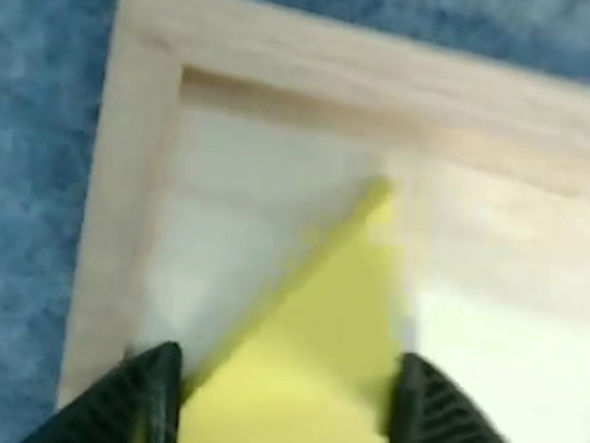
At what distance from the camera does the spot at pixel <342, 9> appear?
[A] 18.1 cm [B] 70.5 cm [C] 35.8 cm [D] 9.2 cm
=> D
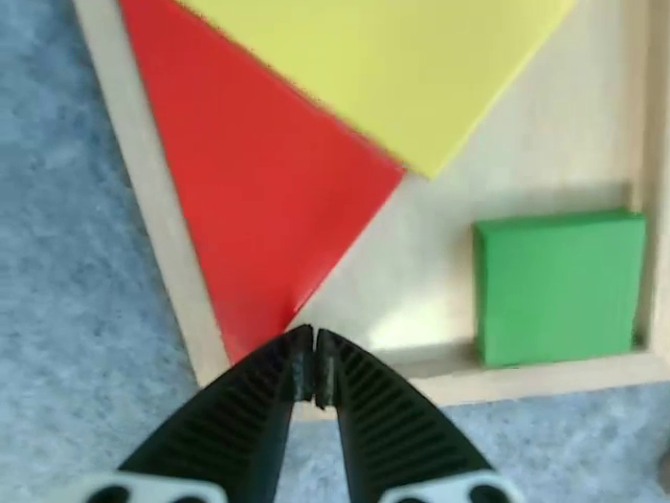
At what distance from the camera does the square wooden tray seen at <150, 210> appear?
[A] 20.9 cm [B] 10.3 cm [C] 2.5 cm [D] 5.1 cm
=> B
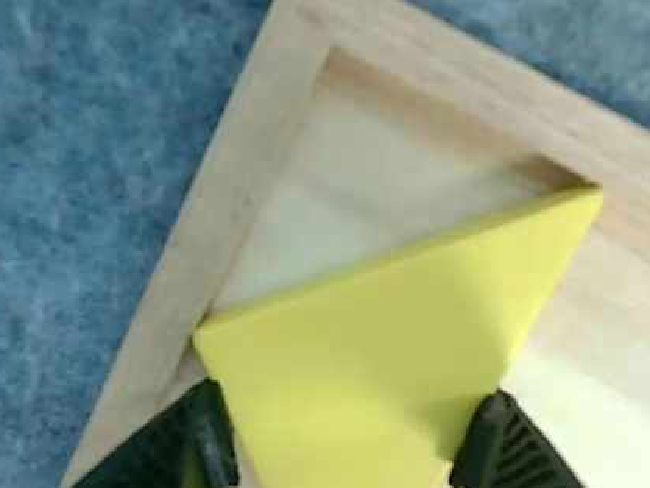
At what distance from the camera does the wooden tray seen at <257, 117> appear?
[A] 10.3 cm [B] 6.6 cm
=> A
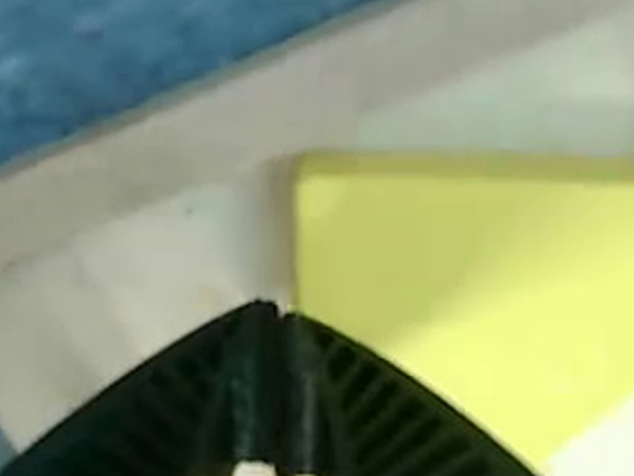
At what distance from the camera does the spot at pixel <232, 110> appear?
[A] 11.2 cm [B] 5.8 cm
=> A
